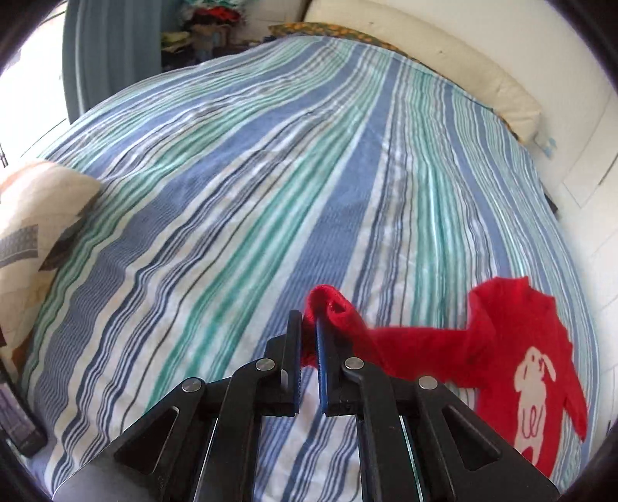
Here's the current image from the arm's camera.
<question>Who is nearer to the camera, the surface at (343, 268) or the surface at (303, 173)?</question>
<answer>The surface at (343, 268).</answer>
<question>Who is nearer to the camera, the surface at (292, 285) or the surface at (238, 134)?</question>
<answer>The surface at (292, 285).</answer>
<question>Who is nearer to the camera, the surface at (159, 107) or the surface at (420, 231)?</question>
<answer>The surface at (420, 231).</answer>
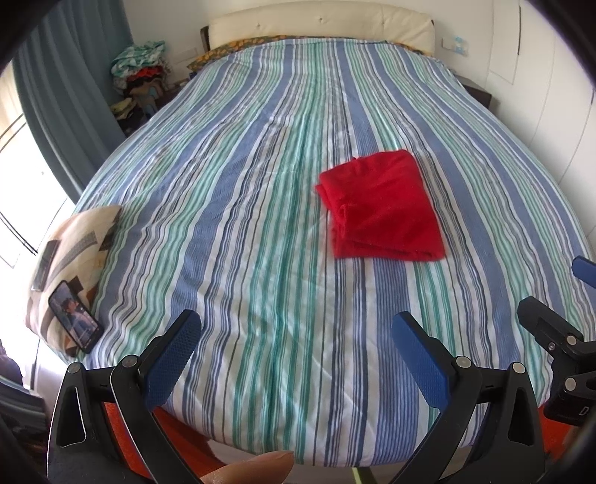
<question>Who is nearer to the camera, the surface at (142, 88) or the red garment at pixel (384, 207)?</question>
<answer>The red garment at pixel (384, 207).</answer>
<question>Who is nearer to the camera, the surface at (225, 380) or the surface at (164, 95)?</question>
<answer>The surface at (225, 380).</answer>
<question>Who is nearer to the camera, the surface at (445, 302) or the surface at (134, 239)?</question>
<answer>The surface at (445, 302).</answer>
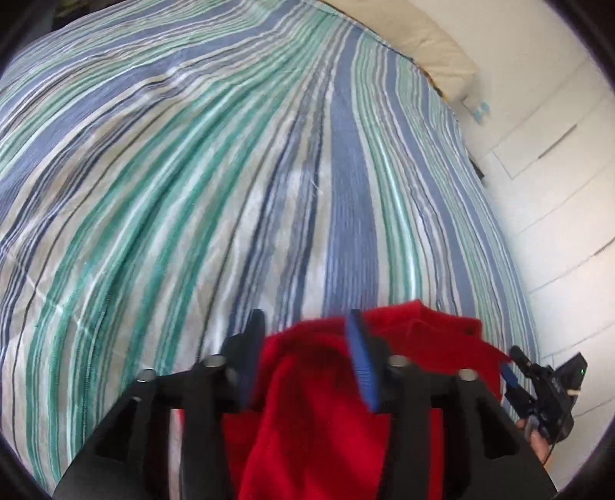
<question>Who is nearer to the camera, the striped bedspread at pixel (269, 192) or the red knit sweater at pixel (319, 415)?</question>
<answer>The red knit sweater.</answer>
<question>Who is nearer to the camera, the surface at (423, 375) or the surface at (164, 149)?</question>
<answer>The surface at (423, 375).</answer>
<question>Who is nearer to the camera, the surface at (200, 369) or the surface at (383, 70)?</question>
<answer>The surface at (200, 369).</answer>
